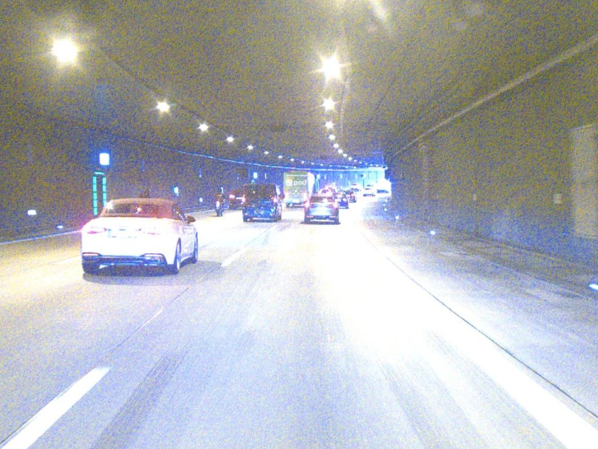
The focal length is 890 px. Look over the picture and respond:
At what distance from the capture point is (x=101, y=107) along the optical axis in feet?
120

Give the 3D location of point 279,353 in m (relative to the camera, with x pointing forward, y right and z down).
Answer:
(8.77, -0.19, 1.21)

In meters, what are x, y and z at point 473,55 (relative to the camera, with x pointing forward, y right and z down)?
(25.83, 5.14, -4.74)

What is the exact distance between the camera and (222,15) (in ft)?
71.6

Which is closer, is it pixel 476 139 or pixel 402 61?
pixel 402 61

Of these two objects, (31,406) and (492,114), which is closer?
(31,406)

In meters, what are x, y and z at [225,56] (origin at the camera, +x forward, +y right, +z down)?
(25.45, -2.12, -4.61)

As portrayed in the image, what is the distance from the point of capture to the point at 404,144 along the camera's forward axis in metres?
53.6

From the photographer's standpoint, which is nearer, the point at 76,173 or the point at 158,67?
the point at 158,67

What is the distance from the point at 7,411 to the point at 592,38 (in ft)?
40.8

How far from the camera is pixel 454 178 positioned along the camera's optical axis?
110ft

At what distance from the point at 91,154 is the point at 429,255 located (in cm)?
2351

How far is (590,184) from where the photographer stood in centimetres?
1702

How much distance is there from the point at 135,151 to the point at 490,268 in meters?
35.4

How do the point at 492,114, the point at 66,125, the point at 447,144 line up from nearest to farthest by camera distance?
1. the point at 492,114
2. the point at 447,144
3. the point at 66,125

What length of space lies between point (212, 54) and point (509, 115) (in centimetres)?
847

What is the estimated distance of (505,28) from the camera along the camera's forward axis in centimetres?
2110

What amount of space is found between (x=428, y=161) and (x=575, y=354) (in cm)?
3344

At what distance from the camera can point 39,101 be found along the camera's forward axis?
107ft

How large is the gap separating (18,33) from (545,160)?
13543mm

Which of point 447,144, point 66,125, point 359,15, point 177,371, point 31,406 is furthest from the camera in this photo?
point 66,125

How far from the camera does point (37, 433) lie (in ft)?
18.8

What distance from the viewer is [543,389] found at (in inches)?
285
